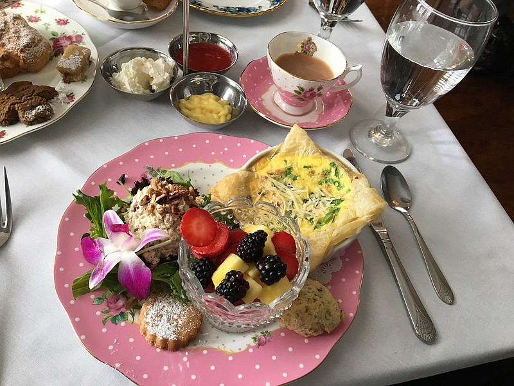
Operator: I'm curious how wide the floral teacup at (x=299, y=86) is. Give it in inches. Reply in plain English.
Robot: I'd put it at 4.1 in.
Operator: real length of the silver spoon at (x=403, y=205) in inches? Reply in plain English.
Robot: close to 6.4 in
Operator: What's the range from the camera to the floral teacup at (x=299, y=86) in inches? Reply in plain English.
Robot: Somewhere near 27.4 in.
